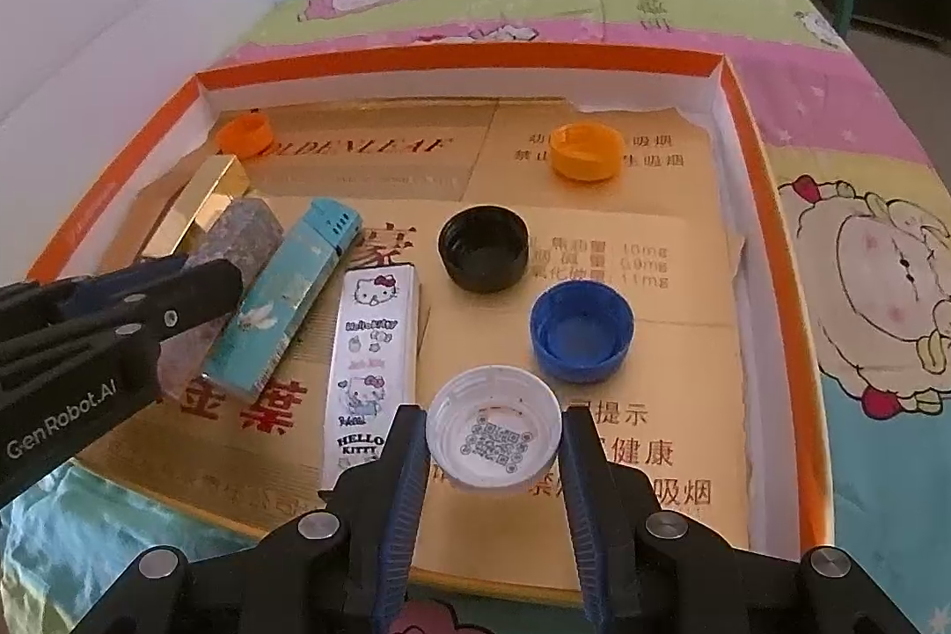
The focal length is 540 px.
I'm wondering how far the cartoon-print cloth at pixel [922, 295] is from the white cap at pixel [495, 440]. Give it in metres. 0.178
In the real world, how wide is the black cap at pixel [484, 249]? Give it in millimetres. 31
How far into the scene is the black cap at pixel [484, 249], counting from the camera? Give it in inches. 7.3
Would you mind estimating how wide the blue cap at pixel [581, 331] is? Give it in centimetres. 3.1
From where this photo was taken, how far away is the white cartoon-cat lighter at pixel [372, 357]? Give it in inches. 6.2
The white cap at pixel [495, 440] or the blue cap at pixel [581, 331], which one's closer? white cap
